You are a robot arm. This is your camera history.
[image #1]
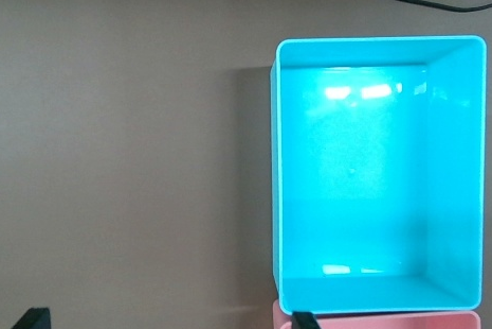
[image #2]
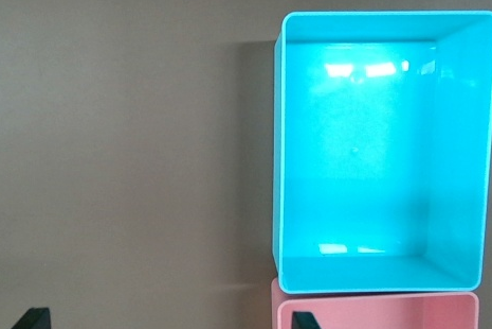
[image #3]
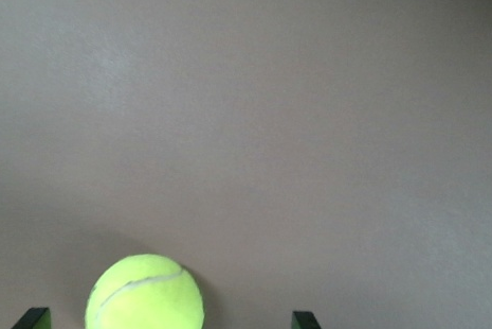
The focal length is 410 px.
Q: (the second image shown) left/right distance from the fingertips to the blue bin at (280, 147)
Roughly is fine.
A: I'd say 11cm to the right.
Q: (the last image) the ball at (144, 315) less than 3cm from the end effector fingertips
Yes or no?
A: No
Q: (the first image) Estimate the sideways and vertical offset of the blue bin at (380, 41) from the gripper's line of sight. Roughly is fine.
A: Roughly 22cm to the right and 17cm up.
